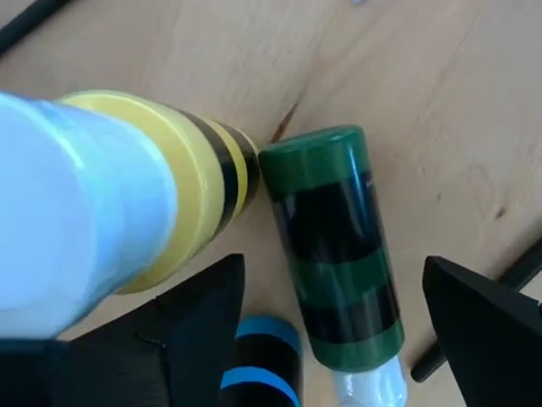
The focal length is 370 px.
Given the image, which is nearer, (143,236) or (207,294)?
(143,236)

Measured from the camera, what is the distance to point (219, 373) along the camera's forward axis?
86 mm

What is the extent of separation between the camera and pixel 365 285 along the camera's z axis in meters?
0.109

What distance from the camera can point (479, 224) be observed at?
132 millimetres

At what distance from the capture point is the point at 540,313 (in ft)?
0.214

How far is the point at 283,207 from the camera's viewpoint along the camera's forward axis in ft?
0.357

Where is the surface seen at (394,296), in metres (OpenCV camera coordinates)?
(0.040, 0.030, 0.116)

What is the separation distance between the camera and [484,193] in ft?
0.424

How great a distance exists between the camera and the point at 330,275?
10.9 cm

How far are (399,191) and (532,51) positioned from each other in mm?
64

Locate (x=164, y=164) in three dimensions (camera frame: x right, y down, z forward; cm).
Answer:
(-1.8, -0.6, 6.2)

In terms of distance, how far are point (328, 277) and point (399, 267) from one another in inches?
1.74

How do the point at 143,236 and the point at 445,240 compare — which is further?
the point at 445,240

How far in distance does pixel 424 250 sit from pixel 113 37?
0.134 meters

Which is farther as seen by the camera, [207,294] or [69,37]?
[69,37]

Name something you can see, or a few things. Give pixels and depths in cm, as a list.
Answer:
- green bottle (337, 253): 10.7 cm

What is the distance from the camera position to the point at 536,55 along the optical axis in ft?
0.384

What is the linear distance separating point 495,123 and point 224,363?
4.64 inches
